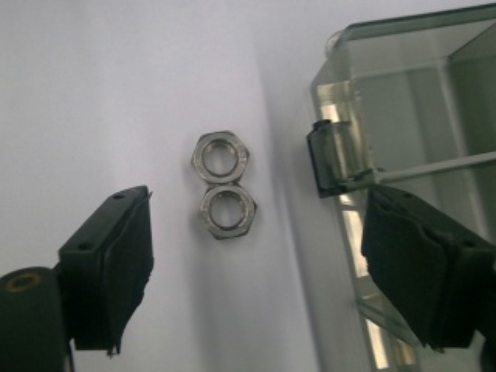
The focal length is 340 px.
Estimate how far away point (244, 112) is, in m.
0.148
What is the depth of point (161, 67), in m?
0.148
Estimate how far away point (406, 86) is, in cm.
15.0
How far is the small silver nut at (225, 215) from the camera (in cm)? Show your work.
True size ≈ 2.2 cm
Edge pixels: (218, 239), (235, 186)
Apparent size = √((235 − 218)² + (239 − 186)²) = 56 px
Depth = focal length × true size / apparent size = 340 × 2.2 / 56 = 13.4 cm
